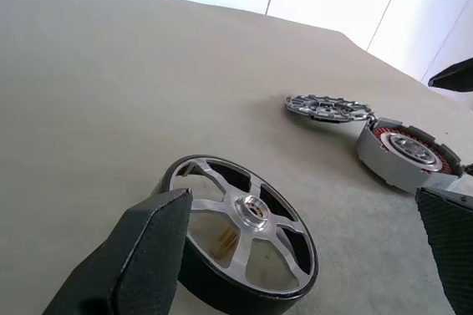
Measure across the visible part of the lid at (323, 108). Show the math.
Actual span ≈ 8.7 cm
Opposite edges: (285, 104), (373, 114)
Span in the image = sqrt((373 - 285)^2 + (114 - 104)^2) = 89 px
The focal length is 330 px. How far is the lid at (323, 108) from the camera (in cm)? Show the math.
Distance from the camera = focal length * actual span / span in the image = 330 * 8.7 / 89 = 32.3 cm
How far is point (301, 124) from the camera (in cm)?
30.5
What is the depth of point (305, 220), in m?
0.20
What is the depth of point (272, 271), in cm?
15.8
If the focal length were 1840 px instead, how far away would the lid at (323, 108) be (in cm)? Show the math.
Distance from the camera = focal length * actual span / span in the image = 1840 * 8.7 / 89 = 179.9 cm
